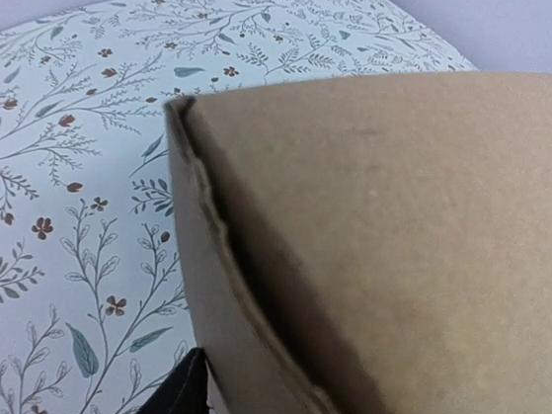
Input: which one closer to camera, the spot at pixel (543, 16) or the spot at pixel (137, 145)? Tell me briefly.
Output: Looks like the spot at pixel (137, 145).
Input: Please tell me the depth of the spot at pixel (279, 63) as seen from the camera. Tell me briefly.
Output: Approximately 0.36 m.
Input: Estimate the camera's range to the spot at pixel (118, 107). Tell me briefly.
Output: Around 0.27 m.
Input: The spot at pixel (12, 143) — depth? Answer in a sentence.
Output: That's 0.22 m.
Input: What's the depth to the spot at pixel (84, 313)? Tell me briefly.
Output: Maybe 0.18 m.
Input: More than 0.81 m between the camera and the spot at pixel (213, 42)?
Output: no
